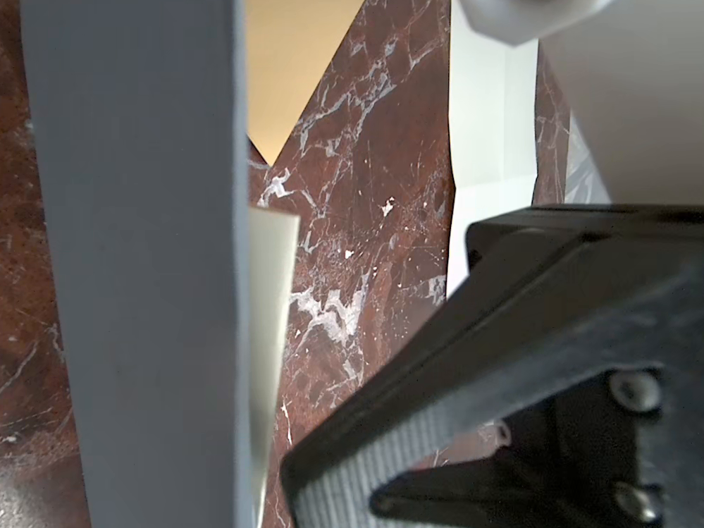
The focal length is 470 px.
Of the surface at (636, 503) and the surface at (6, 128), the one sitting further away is the surface at (6, 128).
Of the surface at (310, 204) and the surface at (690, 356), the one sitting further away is the surface at (310, 204).
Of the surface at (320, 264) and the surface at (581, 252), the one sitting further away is the surface at (320, 264).
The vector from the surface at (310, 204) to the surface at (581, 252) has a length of 18 centimeters.
